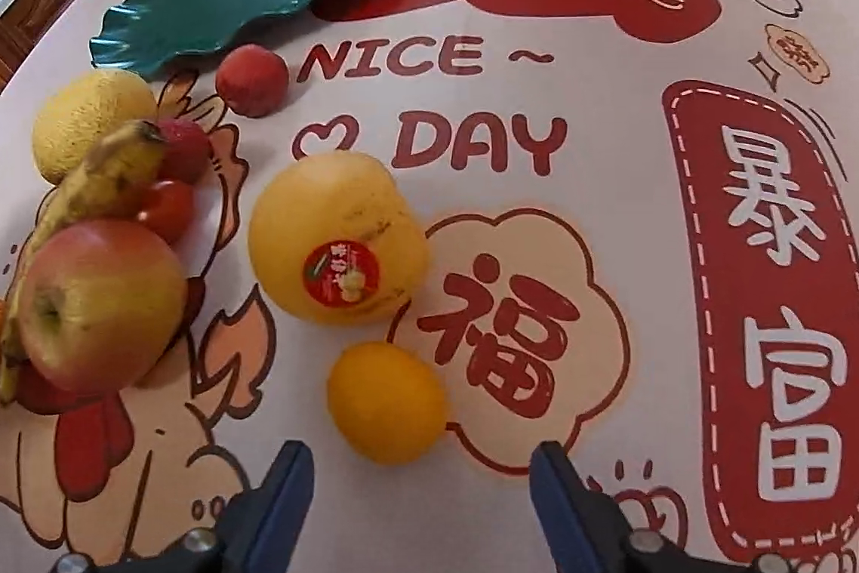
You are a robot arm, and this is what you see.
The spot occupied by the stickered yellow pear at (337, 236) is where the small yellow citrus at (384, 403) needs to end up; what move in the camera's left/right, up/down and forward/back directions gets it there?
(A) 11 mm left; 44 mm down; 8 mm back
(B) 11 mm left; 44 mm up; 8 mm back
B
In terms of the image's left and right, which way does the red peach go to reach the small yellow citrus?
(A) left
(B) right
B
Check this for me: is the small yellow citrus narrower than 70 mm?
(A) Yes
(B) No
A
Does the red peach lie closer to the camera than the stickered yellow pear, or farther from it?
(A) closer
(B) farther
B
